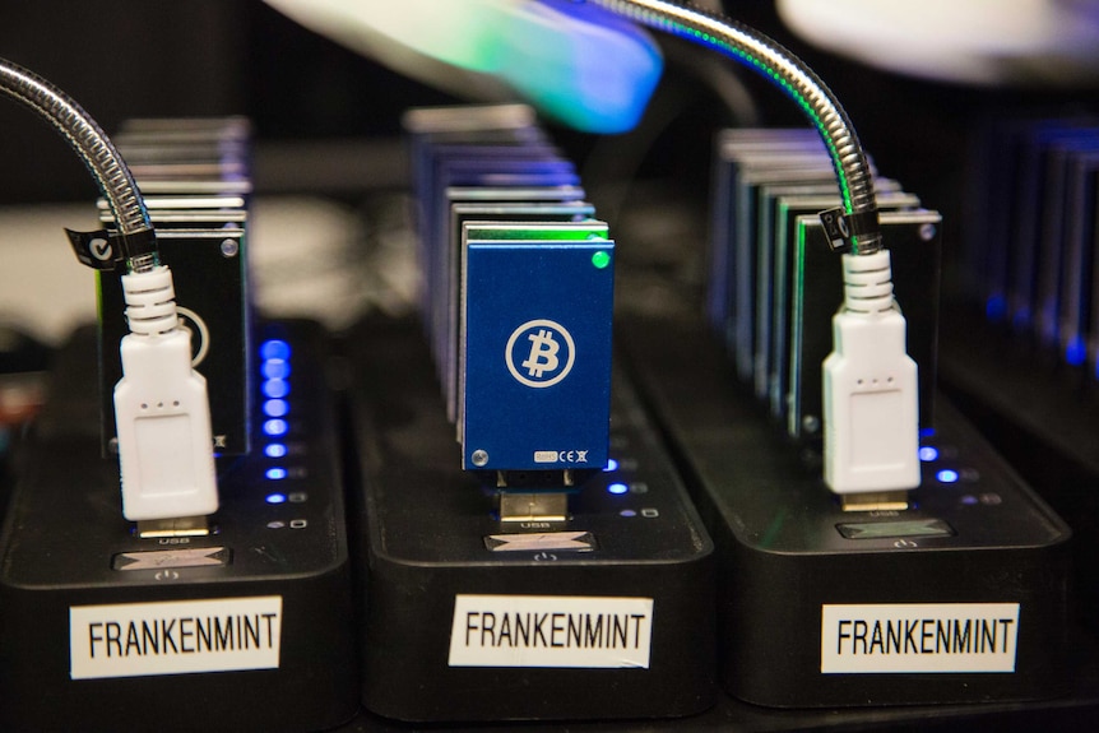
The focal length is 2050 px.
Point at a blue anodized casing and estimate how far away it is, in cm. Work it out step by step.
Pixel: (538, 355)
Edge pixels: (531, 469), (543, 242)
Size in the image = sqrt((543 - 531)^2 + (469 - 242)^2) = 227 px
Physical size: about 4.0 cm
Depth = focal length * physical size / size in the image = 2050 * 4.0 / 227 = 36.1 cm
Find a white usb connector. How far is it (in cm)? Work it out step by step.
Pixel: (161, 409)
Edge pixels: (148, 272), (171, 516)
Size in the image = sqrt((171 - 148)^2 + (516 - 272)^2) = 245 px
Physical size: about 4.2 cm
Depth = focal length * physical size / size in the image = 2050 * 4.2 / 245 = 35.1 cm
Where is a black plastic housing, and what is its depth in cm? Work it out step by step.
Pixel: (836, 567)
Edge pixels: (618, 330), (1066, 667)
Size in the image = sqrt((1066 - 618)^2 + (667 - 330)^2) = 561 px
Physical size: about 10.1 cm
Depth = focal length * physical size / size in the image = 2050 * 10.1 / 561 = 36.9 cm
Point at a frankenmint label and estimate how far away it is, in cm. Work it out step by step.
Pixel: (174, 636)
Edge pixels: (69, 644), (281, 629)
Size in the image = sqrt((281 - 69)^2 + (644 - 629)^2) = 213 px
Physical size: about 3.6 cm
Depth = focal length * physical size / size in the image = 2050 * 3.6 / 213 = 34.6 cm
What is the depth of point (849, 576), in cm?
36.3
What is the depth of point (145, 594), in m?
0.351
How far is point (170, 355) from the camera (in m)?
0.350
